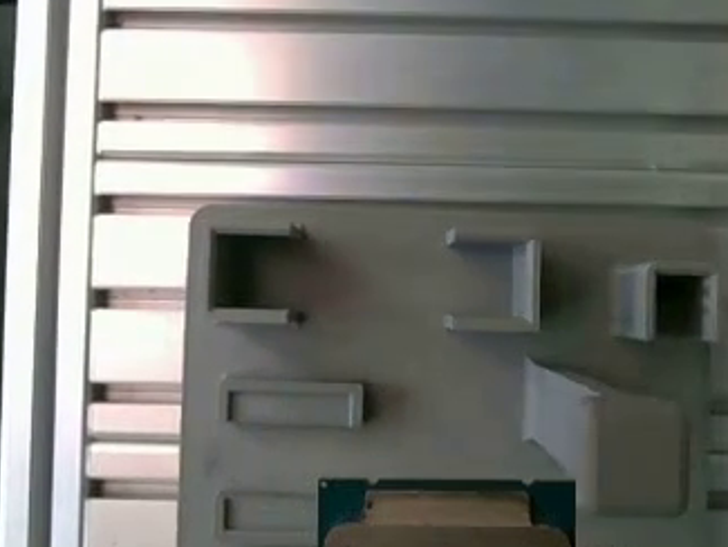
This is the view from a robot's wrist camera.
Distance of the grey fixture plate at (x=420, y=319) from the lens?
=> Roughly 36.9 cm
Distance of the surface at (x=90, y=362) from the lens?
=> Roughly 38.1 cm
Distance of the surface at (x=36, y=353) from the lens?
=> Roughly 38.1 cm
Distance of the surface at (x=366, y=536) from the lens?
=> Roughly 15.3 cm
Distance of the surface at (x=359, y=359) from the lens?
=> Roughly 36.9 cm
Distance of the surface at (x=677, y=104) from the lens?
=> Roughly 37.4 cm
